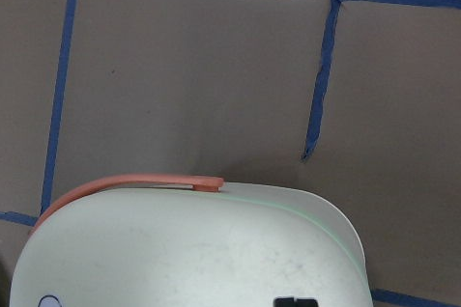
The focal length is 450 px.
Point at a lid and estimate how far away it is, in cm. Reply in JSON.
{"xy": [192, 290], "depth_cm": 20.2}
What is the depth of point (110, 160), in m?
0.418
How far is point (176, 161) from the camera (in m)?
0.404
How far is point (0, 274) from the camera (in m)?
0.447
